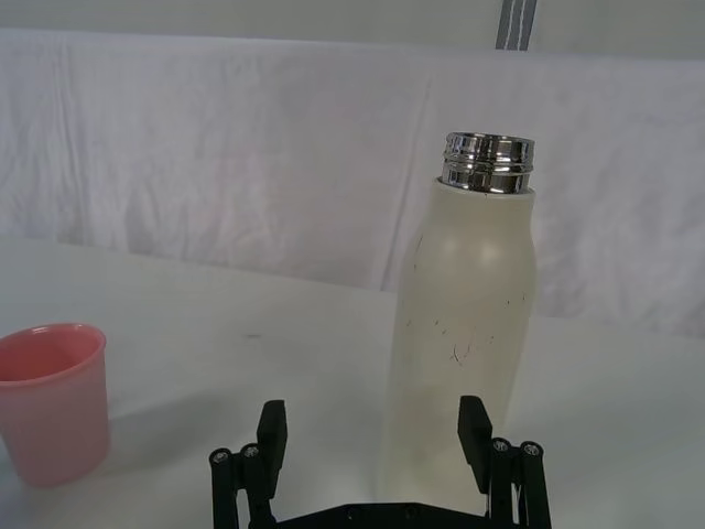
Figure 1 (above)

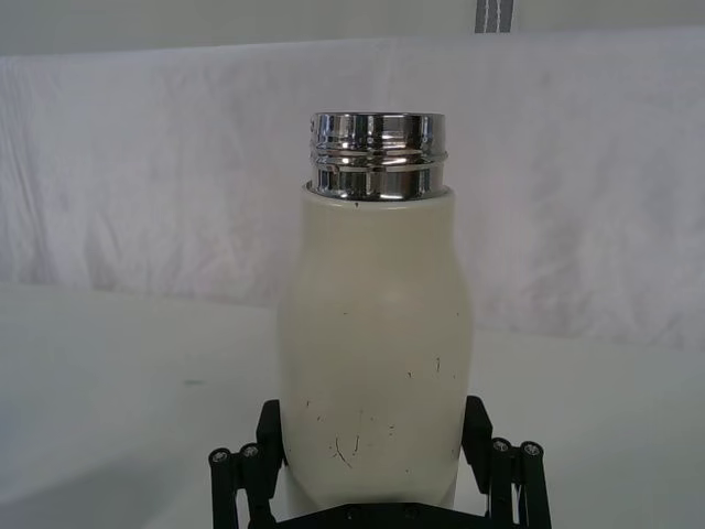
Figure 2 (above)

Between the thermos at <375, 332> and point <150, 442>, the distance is 27 centimeters.
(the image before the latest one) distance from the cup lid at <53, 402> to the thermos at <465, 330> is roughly 23 centimeters
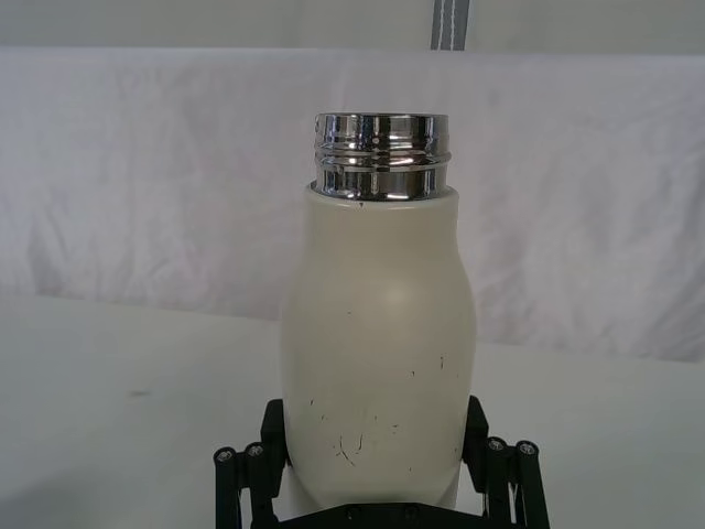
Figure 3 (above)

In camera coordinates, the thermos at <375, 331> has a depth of 12 centimeters.
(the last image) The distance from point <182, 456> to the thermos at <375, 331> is 26 centimeters.
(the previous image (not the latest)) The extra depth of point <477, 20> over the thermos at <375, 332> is 52 centimeters.
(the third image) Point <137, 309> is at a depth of 54 centimeters.
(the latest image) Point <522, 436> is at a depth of 34 centimeters.
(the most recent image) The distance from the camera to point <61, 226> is 60 centimeters.
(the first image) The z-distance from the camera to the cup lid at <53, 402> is 25 centimeters.
